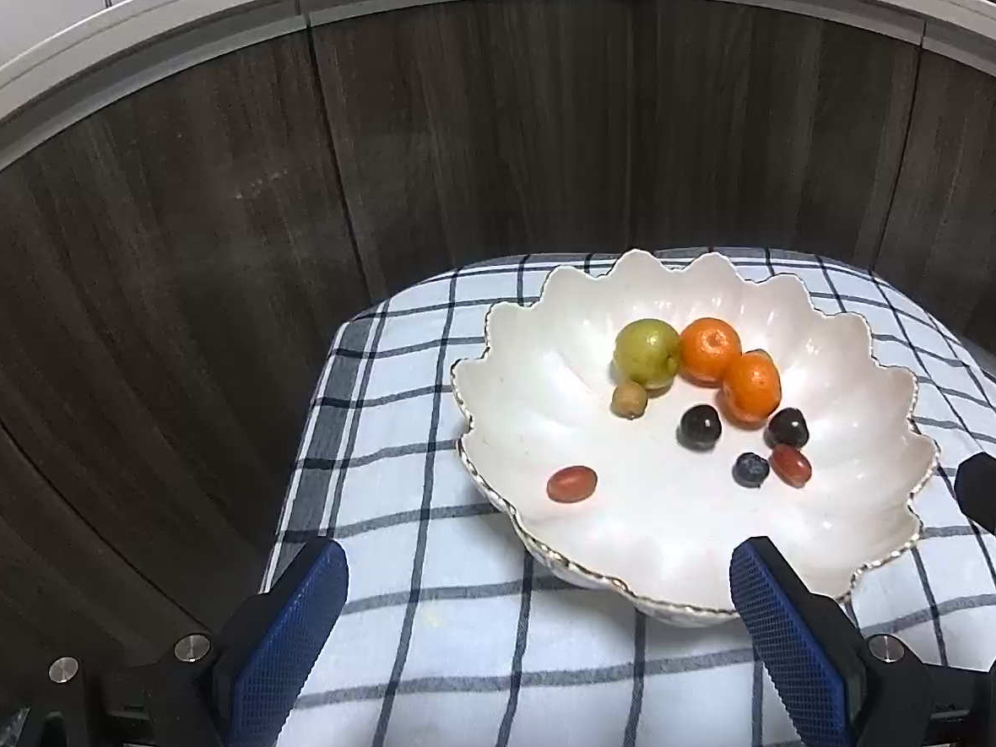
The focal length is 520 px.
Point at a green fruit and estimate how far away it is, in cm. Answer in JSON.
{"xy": [645, 345], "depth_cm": 33.3}
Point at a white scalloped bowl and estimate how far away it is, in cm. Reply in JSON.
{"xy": [659, 532], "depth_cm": 27.9}
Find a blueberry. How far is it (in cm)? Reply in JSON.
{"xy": [701, 424], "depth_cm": 30.9}
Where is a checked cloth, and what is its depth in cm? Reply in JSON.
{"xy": [504, 745], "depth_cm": 20.3}
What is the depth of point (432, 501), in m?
0.308
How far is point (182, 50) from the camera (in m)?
0.260
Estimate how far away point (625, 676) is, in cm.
22.7
